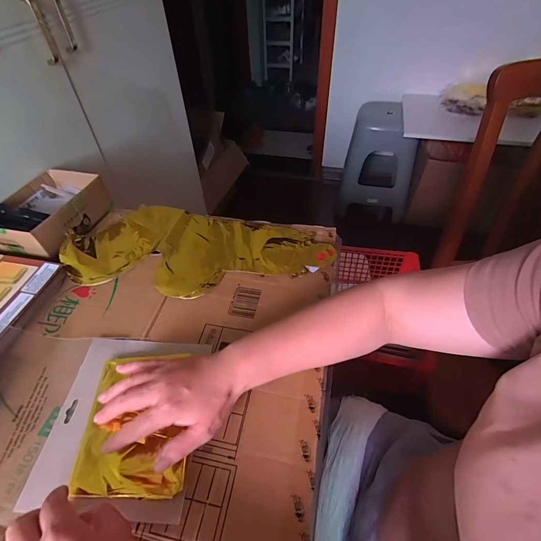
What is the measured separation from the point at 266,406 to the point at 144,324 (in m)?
0.208

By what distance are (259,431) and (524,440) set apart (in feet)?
0.791

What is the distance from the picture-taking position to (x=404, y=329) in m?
0.351

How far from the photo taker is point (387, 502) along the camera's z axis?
378 mm

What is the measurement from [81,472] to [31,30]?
726mm

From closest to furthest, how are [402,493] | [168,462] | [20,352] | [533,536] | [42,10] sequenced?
[533,536]
[168,462]
[402,493]
[20,352]
[42,10]

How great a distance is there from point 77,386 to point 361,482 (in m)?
0.426

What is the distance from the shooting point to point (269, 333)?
36.1cm

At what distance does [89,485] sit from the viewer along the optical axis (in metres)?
0.312

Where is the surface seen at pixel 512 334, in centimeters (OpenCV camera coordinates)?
(19.6, 5.2, 26.2)

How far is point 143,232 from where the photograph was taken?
1.948 feet

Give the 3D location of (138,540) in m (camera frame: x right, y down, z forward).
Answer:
(-0.123, 0.252, 0.288)

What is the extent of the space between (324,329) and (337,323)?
15 millimetres

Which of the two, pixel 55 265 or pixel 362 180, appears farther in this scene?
pixel 362 180

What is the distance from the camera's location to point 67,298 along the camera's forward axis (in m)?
0.495

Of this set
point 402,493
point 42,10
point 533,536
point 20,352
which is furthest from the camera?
point 42,10

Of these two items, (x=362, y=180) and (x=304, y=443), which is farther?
(x=362, y=180)

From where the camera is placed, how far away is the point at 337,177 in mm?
2502

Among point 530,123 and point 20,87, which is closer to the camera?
point 20,87

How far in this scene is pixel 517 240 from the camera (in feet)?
2.673

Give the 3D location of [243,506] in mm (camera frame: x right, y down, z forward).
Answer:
(-27, 233, 307)

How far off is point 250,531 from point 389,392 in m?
0.557

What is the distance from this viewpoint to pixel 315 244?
56.3cm
